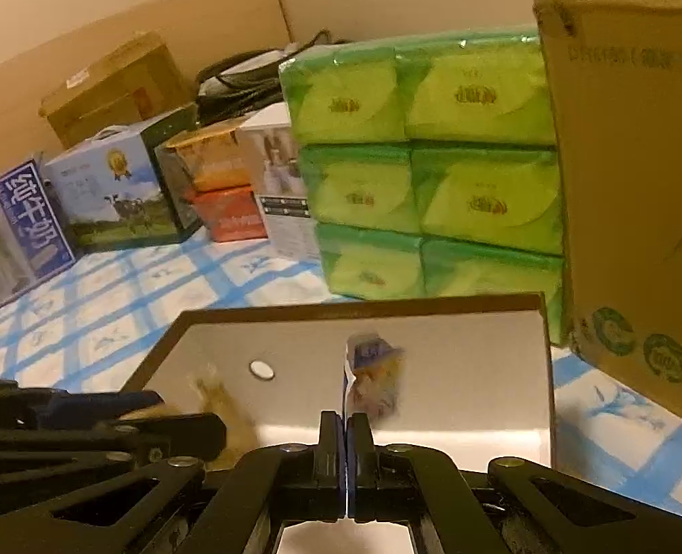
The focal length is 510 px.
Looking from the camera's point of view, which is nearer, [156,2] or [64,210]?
[64,210]

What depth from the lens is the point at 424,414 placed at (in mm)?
339

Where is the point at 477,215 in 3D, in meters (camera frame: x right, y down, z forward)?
(0.108, -0.050, 0.392)

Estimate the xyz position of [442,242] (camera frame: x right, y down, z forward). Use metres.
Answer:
(0.087, -0.030, 0.428)

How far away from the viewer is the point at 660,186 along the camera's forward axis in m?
0.238

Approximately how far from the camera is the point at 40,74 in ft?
4.319

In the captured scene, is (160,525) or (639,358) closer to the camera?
(160,525)

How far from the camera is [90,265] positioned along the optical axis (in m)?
0.845

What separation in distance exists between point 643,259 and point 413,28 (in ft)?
3.615

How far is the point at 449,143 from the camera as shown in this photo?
1.248 ft

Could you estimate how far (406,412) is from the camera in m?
0.343

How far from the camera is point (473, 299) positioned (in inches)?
11.32

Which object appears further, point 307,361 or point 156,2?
point 156,2

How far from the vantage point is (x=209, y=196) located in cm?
72.5

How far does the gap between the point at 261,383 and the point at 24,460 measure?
0.893 ft

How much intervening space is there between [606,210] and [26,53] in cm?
167.7

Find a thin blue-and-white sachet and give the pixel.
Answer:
(370, 376)

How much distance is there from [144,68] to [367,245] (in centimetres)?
118.7
